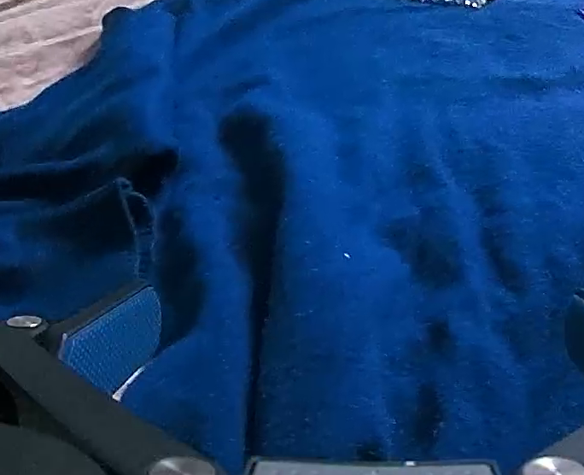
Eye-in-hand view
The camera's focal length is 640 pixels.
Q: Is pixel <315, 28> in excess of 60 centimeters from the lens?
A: no
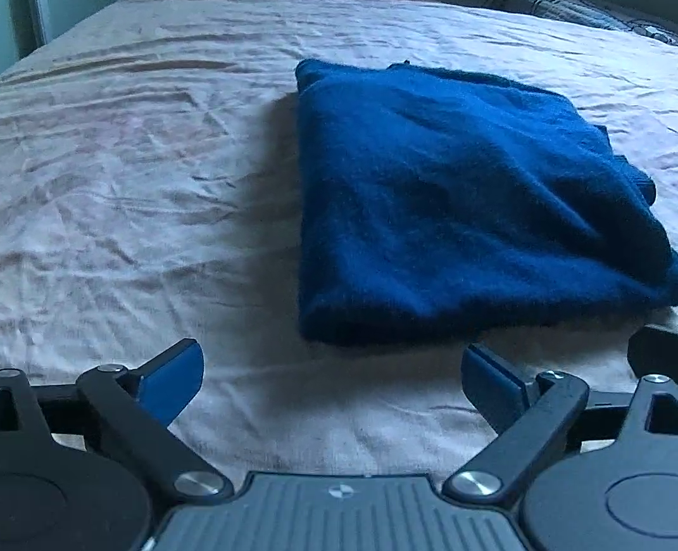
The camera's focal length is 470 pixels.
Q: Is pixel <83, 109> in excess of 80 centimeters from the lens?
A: no
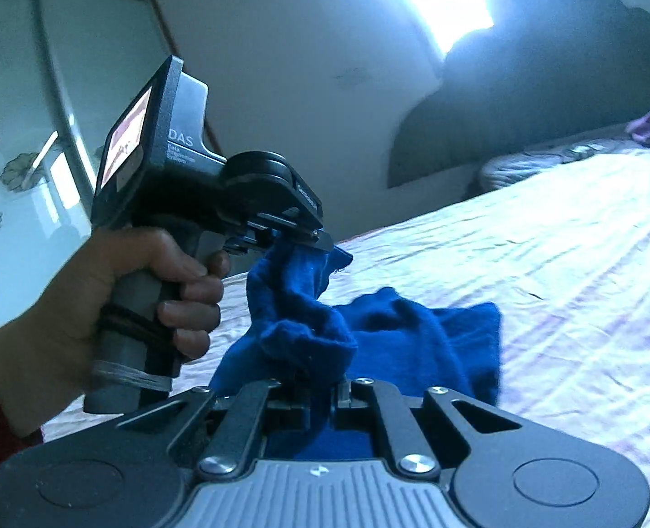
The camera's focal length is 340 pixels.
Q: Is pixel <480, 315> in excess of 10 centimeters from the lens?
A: yes
